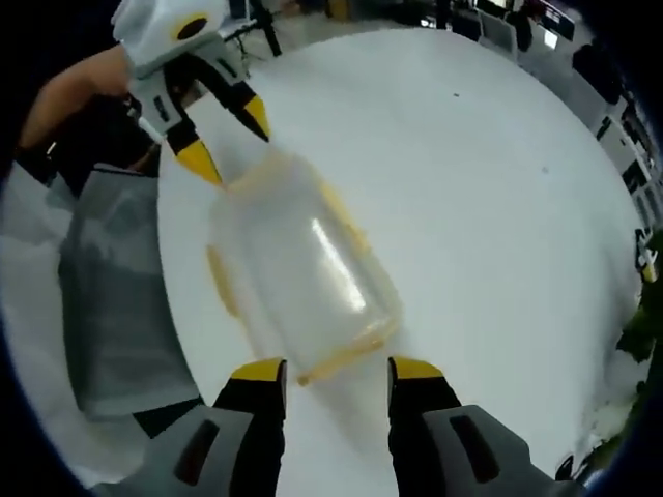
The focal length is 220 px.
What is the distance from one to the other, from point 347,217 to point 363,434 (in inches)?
9.13

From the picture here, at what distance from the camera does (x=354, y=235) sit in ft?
0.746

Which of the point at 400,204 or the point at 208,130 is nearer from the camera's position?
the point at 400,204

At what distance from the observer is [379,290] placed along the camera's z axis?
0.207 metres

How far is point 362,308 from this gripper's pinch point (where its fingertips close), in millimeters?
79

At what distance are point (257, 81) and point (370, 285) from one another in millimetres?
540

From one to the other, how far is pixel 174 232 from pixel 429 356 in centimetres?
37.5

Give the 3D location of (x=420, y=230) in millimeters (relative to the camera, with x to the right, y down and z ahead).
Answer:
(90, -26, 219)

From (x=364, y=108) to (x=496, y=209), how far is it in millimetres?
246

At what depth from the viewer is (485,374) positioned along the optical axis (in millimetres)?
162

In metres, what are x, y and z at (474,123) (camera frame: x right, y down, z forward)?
(0.230, -0.215, 0.256)

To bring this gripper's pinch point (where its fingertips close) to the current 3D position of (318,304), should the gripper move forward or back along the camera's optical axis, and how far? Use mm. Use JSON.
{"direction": "forward", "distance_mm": 84}

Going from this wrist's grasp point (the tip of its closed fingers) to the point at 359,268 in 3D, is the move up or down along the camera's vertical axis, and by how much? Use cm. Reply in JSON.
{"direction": "up", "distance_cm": 4.1}

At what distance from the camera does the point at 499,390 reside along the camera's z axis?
0.497 feet

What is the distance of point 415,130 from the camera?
0.262 m

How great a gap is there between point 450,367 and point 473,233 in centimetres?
14.5

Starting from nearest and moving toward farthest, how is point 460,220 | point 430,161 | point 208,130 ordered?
point 460,220 → point 430,161 → point 208,130

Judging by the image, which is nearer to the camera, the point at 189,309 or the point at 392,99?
the point at 189,309

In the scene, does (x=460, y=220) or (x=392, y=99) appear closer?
(x=460, y=220)

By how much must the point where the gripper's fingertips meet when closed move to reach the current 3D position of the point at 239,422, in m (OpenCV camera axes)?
(-0.040, -0.005, -0.081)

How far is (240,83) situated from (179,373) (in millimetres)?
334

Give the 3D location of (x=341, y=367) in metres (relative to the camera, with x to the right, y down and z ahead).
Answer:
(0.006, 0.108, 0.190)

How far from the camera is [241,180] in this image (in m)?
0.275

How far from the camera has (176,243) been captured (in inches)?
10.43

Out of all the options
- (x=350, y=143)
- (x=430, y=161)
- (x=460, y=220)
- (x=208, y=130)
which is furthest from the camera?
(x=208, y=130)

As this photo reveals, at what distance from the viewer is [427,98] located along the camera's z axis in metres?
0.285

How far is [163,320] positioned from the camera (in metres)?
0.235
